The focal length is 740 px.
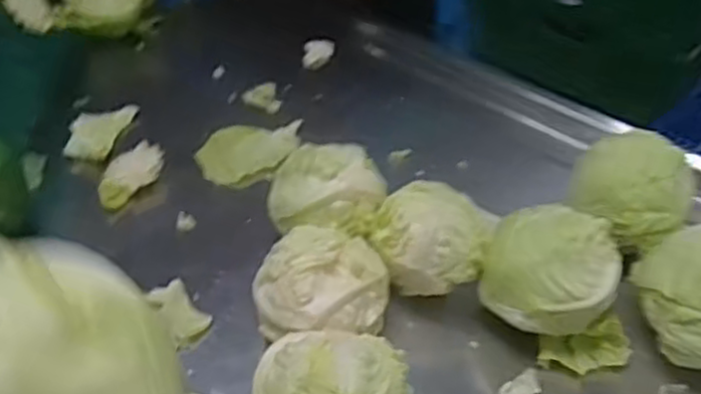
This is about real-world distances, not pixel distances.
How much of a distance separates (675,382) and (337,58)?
627 millimetres

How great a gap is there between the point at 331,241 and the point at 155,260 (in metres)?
0.22

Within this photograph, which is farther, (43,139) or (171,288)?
(43,139)

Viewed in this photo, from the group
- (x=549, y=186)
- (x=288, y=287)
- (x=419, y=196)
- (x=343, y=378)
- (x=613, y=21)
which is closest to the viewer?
(x=343, y=378)

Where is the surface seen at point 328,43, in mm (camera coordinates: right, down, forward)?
(-32, -219, 1065)

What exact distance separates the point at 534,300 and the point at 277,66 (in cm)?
55.5

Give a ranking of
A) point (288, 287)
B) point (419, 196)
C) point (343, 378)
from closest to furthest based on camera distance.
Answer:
point (343, 378)
point (288, 287)
point (419, 196)

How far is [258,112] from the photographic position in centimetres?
94.3

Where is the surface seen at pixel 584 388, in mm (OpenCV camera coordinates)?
(209, 171, 659)

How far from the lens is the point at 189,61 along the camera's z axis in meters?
1.03

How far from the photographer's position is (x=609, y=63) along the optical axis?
215.3 centimetres

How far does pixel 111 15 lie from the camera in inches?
41.07

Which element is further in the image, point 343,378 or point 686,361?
point 686,361

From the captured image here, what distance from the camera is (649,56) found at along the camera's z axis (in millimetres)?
2066

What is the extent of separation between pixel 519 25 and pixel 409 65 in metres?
1.31

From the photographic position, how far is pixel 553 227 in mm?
642

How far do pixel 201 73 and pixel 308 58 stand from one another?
151mm

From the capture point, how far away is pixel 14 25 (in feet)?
3.37

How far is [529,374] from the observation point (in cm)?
65.5

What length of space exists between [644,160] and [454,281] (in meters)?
0.23

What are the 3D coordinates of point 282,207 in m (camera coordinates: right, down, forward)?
(-0.065, 0.010, 0.712)

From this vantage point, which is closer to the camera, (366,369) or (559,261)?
(366,369)

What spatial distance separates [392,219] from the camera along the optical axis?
68.4cm
